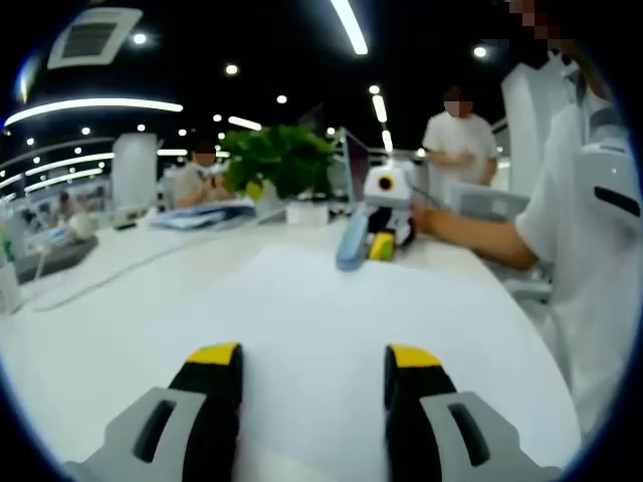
[INFO] depth to pixel [270, 304]: 0.17 meters
[INFO] pixel [276, 302] observed depth: 0.18 meters
[INFO] depth excess of pixel [401, 202] over pixel [434, 329]: 0.18 meters
[INFO] pixel [198, 323] camera distance: 0.14 meters
[INFO] farther from camera (pixel [464, 334] vs pixel [413, 154]): Pixel [413, 154]
[INFO] pixel [413, 154] to pixel [401, 202] straight line: 6.53 meters
